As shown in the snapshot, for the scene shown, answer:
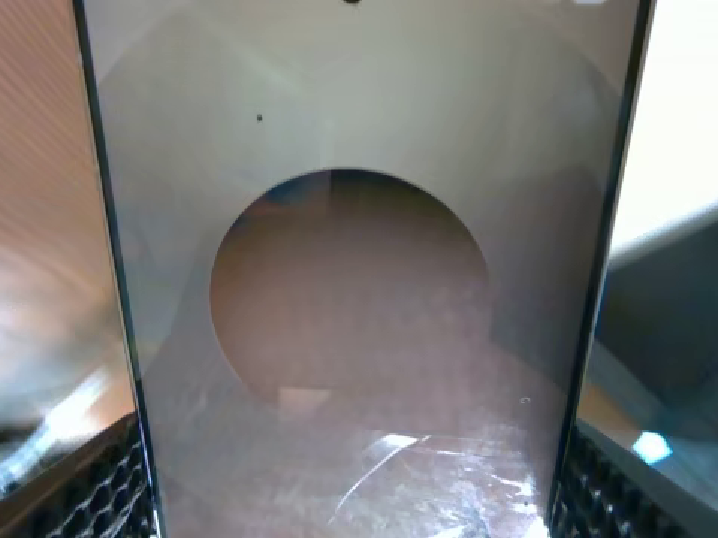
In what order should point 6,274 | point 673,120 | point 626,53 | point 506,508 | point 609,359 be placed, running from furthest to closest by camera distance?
point 609,359, point 673,120, point 6,274, point 506,508, point 626,53

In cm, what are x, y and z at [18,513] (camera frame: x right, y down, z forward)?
(-4.3, 3.1, 6.1)

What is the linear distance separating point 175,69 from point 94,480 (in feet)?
0.20

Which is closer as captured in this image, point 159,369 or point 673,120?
point 159,369

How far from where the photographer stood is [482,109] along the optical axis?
0.219ft

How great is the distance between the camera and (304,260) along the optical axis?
0.246 feet

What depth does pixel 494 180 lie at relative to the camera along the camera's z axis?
0.07 m

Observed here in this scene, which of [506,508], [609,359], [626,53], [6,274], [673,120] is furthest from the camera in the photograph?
[609,359]

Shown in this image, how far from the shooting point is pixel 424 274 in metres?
0.07

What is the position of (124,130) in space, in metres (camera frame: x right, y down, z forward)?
(-0.034, -0.020, 0.070)

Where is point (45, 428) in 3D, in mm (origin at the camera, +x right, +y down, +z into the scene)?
(-430, 219, 667)

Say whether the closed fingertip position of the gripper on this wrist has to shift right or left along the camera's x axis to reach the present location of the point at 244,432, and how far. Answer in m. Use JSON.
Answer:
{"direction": "left", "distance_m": 0.020}

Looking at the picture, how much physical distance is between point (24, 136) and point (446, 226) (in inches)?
12.03

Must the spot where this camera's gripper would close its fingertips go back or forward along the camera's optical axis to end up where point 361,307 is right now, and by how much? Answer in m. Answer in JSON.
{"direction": "back", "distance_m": 0.019}

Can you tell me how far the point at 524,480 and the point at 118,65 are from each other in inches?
3.68

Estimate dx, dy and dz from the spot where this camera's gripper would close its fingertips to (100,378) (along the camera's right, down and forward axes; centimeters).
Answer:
(-36.6, 12.2, 59.5)

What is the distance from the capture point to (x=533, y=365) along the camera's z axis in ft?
0.26

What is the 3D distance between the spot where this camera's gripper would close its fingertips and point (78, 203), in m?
0.35

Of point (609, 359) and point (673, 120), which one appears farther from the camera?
point (609, 359)

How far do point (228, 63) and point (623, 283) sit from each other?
92.6 cm

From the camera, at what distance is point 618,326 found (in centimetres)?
94.3

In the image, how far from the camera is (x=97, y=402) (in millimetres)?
760

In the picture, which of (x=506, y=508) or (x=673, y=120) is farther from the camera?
(x=673, y=120)

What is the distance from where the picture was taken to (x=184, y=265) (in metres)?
0.08

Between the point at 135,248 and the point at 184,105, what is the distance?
0.077 ft

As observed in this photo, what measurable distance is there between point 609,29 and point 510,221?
28 mm

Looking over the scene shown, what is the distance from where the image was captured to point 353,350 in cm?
7.9
